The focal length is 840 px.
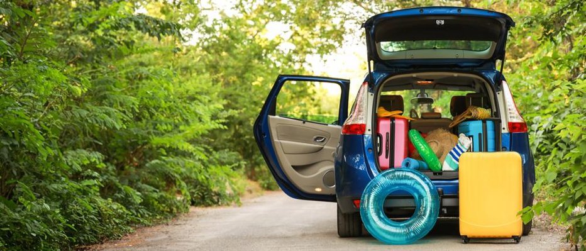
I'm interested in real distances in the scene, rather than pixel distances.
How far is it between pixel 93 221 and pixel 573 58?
6.52 meters

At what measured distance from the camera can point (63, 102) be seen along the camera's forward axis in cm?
978

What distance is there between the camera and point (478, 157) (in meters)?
7.90

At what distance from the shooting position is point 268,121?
10.1 meters

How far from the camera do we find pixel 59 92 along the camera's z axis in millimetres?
9461

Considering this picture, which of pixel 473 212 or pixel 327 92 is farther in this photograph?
pixel 327 92

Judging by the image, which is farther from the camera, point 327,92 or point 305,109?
point 327,92

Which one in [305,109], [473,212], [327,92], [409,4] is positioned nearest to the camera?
[473,212]

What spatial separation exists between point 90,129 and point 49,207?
10.3ft

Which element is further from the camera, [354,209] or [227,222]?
[227,222]

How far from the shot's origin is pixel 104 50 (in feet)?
38.3

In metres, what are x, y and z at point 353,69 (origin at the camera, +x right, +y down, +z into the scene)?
(5.02, -4.68, 70.56)

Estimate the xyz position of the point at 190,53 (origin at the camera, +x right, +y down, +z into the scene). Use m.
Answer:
(-3.12, -2.19, 25.73)

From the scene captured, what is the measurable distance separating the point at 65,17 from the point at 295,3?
15.1 m

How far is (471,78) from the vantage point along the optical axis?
30.3ft

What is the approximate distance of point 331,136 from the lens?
10.3 m

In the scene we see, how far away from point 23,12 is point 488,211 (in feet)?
15.8

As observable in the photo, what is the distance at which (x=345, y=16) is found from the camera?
26.1 metres

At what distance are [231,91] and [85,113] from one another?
17758 mm

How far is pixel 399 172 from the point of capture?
816 centimetres

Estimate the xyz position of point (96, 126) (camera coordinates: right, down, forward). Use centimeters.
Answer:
(-254, 1, 1090)

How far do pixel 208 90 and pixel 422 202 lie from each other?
13161mm

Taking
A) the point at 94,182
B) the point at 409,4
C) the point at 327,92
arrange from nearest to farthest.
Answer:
1. the point at 94,182
2. the point at 409,4
3. the point at 327,92
